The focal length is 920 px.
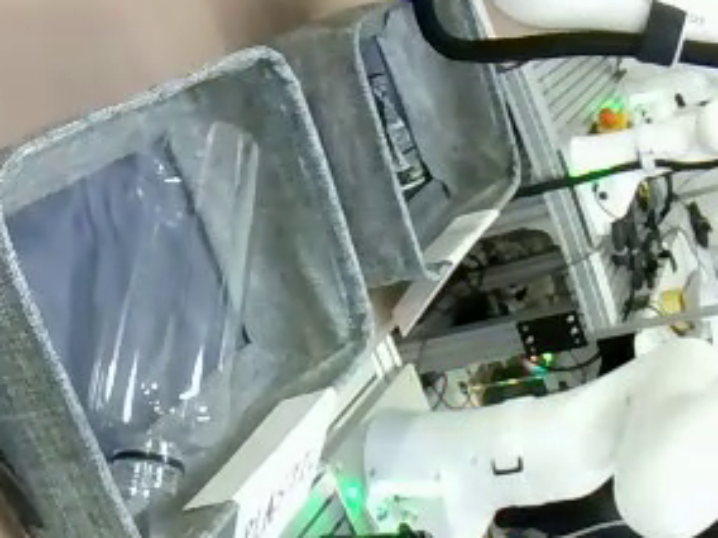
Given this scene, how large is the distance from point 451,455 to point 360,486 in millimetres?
109

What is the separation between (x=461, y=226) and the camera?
85.0 cm

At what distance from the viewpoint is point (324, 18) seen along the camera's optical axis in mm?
840

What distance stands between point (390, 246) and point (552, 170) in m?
1.167

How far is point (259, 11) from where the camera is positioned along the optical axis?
0.775 m

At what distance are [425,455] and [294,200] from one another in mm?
434

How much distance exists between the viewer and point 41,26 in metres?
0.557

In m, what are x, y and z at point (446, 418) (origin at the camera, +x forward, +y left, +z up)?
(0.989, -0.097, -0.160)

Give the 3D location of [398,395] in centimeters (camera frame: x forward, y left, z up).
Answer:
(109.3, -4.8, -15.0)

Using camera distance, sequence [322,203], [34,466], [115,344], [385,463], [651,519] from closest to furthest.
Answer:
[34,466] < [115,344] < [322,203] < [651,519] < [385,463]

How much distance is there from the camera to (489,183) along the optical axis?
96.4 centimetres

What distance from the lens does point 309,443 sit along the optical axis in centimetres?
57.3

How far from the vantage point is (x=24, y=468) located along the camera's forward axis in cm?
41.5

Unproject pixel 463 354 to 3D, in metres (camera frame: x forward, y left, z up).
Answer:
(2.230, -0.258, -0.205)

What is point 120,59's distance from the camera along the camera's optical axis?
2.012 feet

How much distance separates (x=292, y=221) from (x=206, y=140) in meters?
0.081

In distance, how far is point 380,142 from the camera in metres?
0.705

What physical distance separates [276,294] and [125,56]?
19.9cm

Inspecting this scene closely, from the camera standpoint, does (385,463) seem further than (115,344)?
Yes

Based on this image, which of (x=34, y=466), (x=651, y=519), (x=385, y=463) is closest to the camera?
(x=34, y=466)

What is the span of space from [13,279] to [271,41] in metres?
0.412
